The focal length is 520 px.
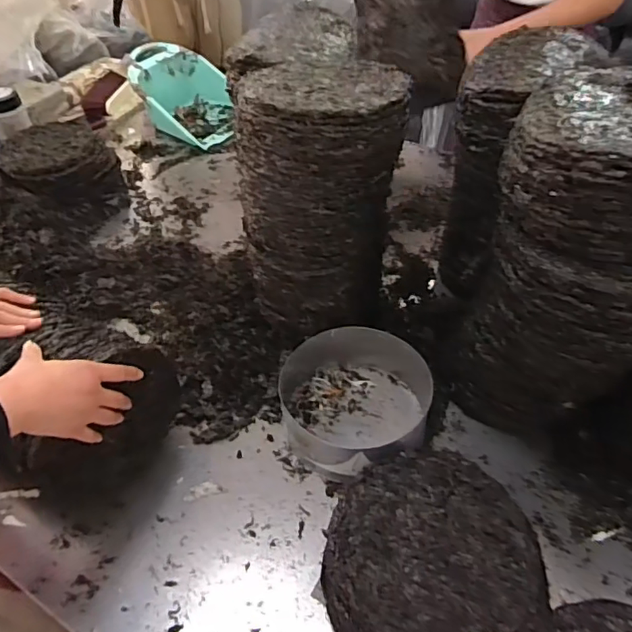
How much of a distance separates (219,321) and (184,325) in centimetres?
6.5

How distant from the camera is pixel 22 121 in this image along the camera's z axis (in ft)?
4.06

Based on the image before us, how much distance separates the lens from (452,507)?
0.56 metres

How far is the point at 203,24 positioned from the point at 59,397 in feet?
6.49

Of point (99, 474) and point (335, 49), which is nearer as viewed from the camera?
point (99, 474)

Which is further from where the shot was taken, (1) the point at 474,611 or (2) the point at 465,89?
(2) the point at 465,89

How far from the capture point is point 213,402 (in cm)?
77.9

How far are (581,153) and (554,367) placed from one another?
0.788 ft

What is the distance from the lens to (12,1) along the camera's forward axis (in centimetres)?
140.4

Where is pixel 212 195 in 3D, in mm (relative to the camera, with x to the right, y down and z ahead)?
(-232, -271, 1184)

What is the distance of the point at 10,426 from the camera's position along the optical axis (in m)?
0.48

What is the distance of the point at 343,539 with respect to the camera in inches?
21.44

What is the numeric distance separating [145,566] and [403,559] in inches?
12.51

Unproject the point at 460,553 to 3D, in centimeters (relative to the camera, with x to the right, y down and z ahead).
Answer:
(14.6, 24.0, 53.0)

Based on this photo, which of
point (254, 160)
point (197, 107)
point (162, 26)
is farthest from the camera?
point (162, 26)

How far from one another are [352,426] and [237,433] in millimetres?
165

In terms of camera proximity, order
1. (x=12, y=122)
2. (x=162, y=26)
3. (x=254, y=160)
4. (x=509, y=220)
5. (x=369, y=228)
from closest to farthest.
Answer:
1. (x=509, y=220)
2. (x=254, y=160)
3. (x=369, y=228)
4. (x=12, y=122)
5. (x=162, y=26)

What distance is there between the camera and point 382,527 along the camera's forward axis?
0.55 metres

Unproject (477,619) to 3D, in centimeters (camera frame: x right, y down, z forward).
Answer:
(14.9, 28.1, 48.5)

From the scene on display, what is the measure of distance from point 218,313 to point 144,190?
0.49m

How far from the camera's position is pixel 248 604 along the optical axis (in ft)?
1.95

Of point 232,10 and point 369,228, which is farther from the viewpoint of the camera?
point 232,10

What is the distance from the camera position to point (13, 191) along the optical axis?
1.08 metres
